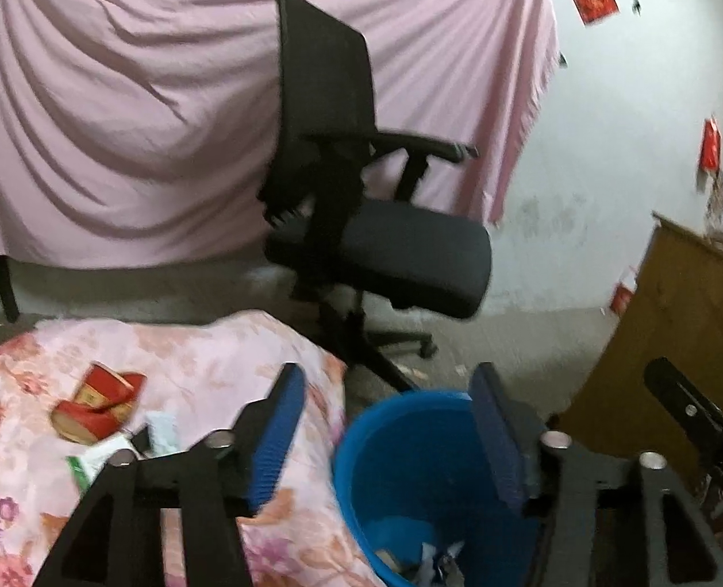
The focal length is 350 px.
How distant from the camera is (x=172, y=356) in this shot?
27.6 cm

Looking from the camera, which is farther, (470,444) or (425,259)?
(425,259)

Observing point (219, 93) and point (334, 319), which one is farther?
point (334, 319)

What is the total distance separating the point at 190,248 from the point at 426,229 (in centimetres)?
67.5

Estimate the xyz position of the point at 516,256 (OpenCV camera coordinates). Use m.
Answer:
(0.658, -0.154, 1.392)

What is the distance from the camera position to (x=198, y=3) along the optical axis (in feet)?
2.02

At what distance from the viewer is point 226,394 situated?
0.26 meters

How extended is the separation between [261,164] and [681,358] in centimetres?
109.1

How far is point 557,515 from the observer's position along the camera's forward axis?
0.05 m

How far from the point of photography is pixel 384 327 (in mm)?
1296

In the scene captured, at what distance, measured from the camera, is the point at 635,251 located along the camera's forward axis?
1.65 meters

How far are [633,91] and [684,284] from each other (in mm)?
1361

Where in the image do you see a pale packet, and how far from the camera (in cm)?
(162, 430), 22.1 cm

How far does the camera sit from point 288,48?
483 millimetres

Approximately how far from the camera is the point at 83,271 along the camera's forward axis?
923 millimetres

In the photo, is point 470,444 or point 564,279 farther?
point 564,279

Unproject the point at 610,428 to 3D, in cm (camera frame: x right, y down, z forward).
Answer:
(53.9, 30.6, 59.2)

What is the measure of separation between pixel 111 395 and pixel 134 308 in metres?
1.03

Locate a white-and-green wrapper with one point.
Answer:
(96, 462)
